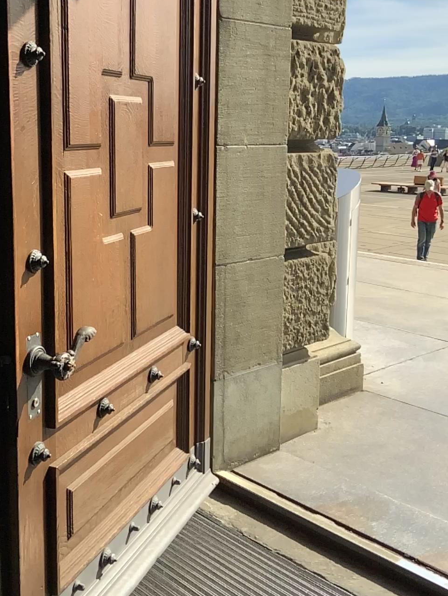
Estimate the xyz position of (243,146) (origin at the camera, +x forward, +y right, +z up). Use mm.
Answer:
(3152, 83, 647)

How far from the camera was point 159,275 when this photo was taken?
2737mm

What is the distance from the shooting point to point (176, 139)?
2736 mm

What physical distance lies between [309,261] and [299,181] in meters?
0.41

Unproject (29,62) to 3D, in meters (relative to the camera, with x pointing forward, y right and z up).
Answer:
(1.80, -0.48, 0.58)

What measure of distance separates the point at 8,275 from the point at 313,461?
210 centimetres

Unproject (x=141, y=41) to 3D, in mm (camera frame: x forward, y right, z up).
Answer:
(2370, -268, 837)

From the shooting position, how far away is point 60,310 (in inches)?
80.6

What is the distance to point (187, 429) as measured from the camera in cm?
314

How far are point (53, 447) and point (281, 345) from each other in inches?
67.9

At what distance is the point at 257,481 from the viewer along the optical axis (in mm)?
3306

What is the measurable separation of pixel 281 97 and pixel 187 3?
735mm

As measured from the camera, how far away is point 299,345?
375 cm

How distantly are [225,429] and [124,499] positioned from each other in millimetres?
885

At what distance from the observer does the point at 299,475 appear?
338cm

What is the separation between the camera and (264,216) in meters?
3.33

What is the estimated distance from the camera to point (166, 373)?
2.88 metres
